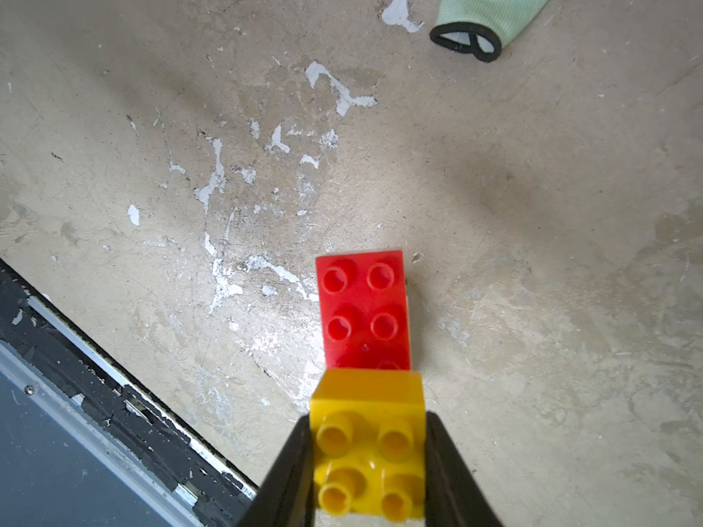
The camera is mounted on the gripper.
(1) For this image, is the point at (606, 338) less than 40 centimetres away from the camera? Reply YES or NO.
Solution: YES
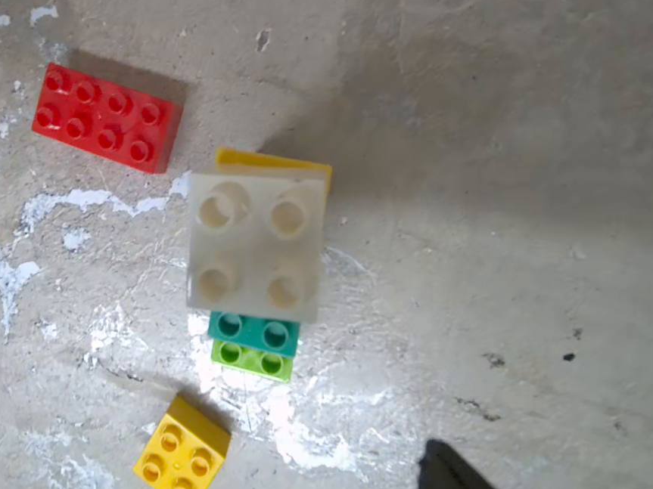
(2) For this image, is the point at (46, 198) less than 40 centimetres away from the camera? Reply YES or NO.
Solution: YES
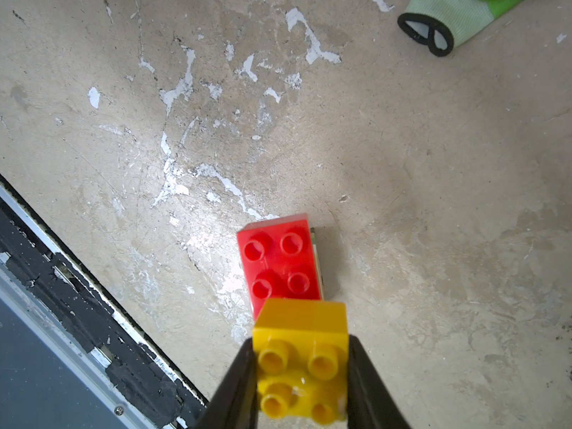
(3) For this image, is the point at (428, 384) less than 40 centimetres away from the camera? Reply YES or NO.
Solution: YES
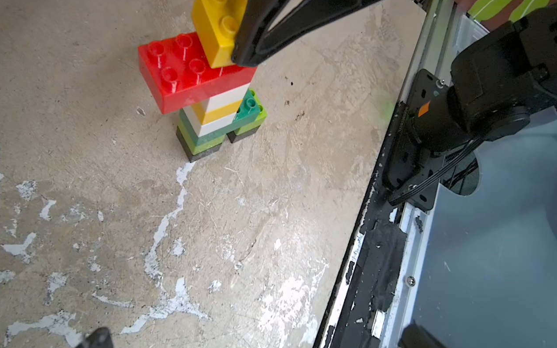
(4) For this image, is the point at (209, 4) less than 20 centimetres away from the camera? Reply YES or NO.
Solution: YES
